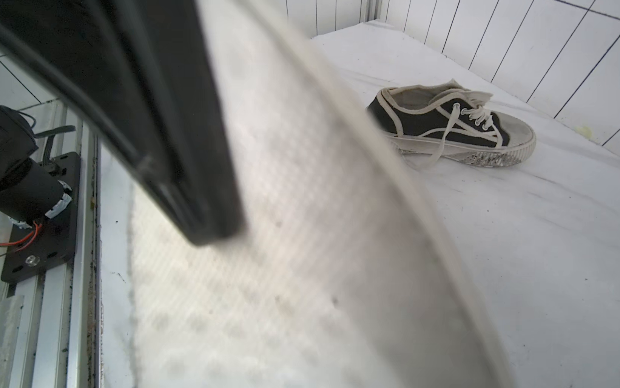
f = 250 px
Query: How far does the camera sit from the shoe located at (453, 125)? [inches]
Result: approx. 13.1 inches
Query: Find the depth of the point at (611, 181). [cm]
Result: approx. 35.0 centimeters
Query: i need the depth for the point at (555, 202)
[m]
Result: approx. 0.335 meters
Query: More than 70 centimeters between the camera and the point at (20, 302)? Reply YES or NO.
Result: NO
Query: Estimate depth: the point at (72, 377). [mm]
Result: approx. 245 millimeters
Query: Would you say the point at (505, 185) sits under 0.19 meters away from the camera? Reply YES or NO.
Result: NO
